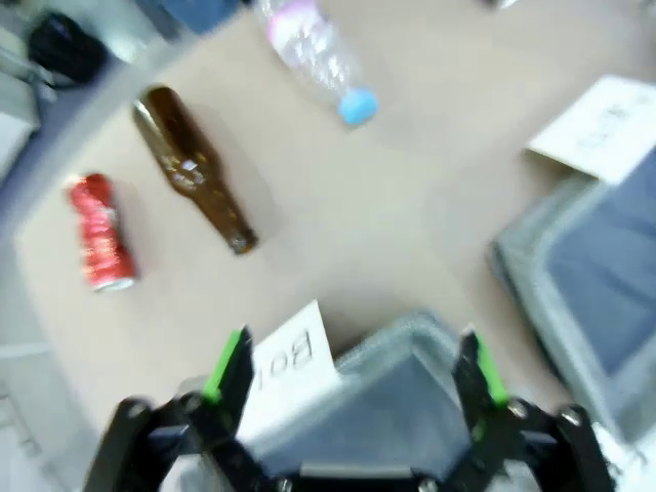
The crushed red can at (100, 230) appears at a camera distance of 13.0 inches.
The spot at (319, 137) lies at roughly 13.0 inches from the camera.
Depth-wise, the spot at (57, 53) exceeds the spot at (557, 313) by 36.1 inches.
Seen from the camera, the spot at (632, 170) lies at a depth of 10.4 inches.
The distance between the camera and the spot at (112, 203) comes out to 14.3 inches.
